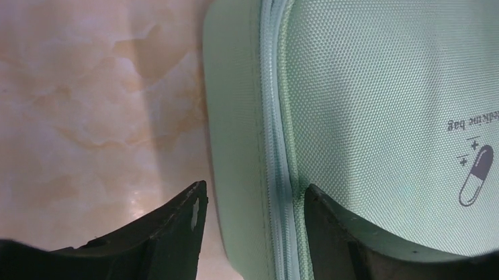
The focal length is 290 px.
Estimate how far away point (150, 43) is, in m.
0.176
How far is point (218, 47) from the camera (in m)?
0.163
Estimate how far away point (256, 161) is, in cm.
14.0
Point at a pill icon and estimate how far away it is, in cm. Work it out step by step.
Position in the image: (473, 185)
Endpoints: (463, 205), (490, 146)
Size in pixels = √((490 − 463)² + (205 − 146)²) = 65 px
True size ≈ 4.4 cm
Depth = focal length × true size / size in pixels = 290 × 4.4 / 65 = 19.6 cm
